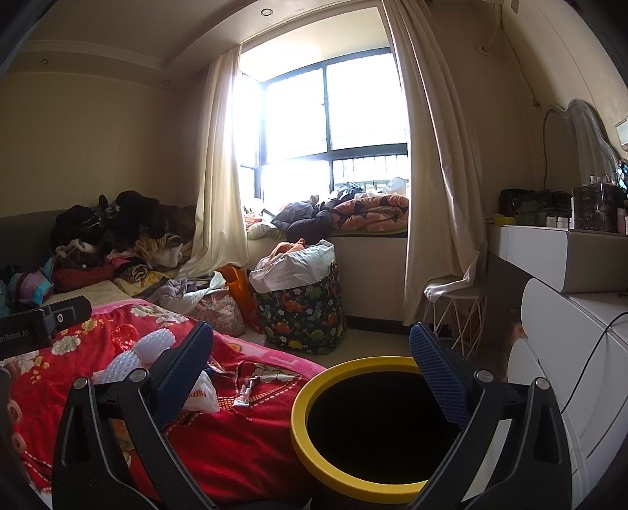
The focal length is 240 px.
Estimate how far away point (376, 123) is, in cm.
199.7
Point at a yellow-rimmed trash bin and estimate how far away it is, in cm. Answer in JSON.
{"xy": [371, 432], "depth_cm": 35.0}
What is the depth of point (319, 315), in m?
1.286
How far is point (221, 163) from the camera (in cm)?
180.4
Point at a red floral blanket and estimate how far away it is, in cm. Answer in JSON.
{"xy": [238, 452], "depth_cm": 21.1}
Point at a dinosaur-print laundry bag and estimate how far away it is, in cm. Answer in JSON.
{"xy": [304, 317], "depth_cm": 127.0}
